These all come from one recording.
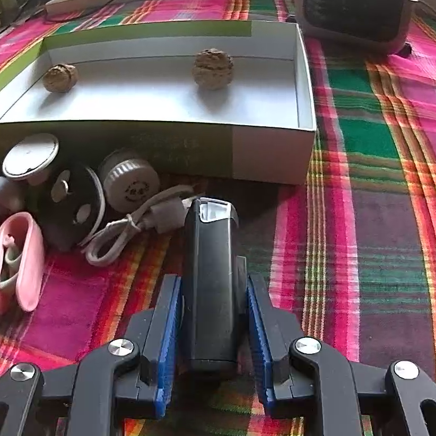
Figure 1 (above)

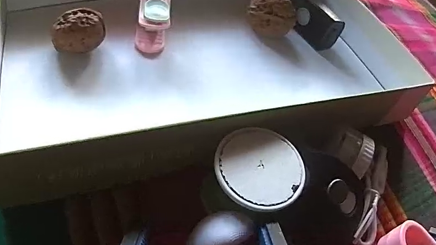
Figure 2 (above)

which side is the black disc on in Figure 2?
right
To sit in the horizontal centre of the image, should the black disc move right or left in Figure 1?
right
